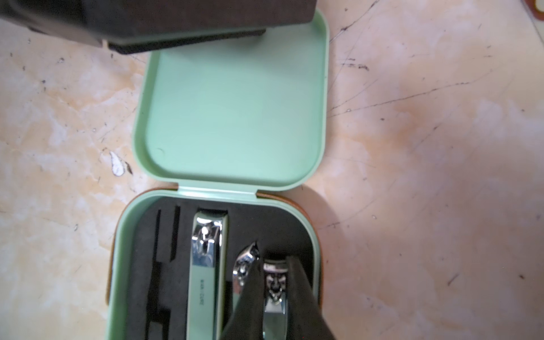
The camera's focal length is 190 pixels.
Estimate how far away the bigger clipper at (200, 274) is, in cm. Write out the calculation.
Actual size ≈ 1.8 cm
Opposite edges: (189, 274), (222, 276)
Apparent size = sqrt((222 - 189)^2 + (276 - 274)^2) = 33 px
Distance from the camera = focal length * actual size / apparent size = 190 * 1.8 / 33 = 10.4 cm
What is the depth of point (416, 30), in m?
0.115
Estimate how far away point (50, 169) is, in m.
0.130
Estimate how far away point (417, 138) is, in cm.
11.0
